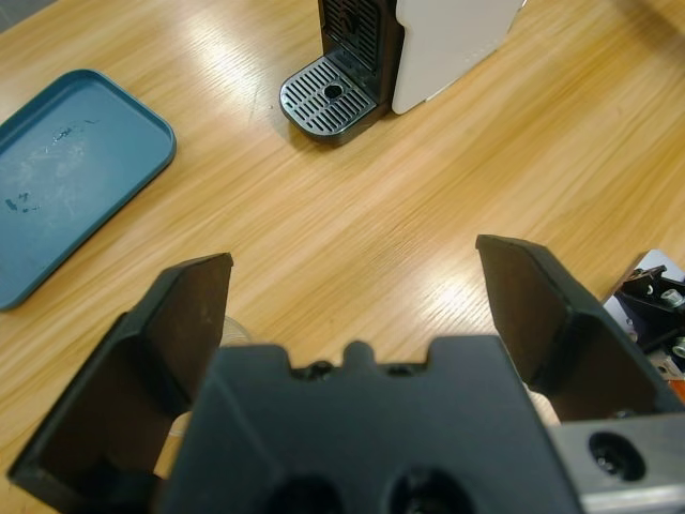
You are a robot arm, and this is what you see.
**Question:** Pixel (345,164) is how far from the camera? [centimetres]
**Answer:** Around 32.5 cm

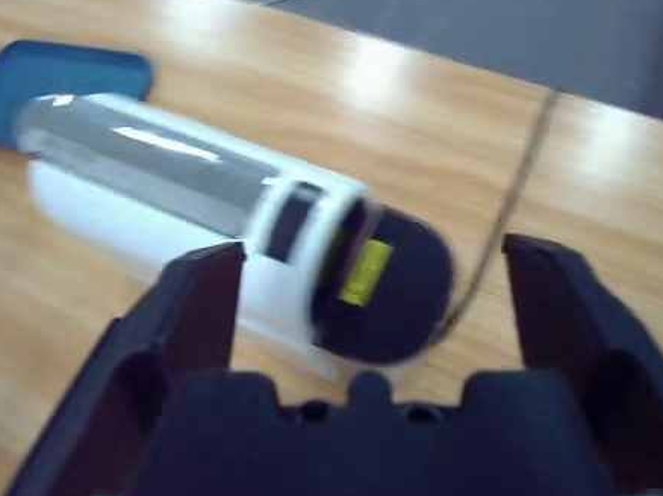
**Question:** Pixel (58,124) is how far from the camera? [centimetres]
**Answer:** Around 29.3 cm

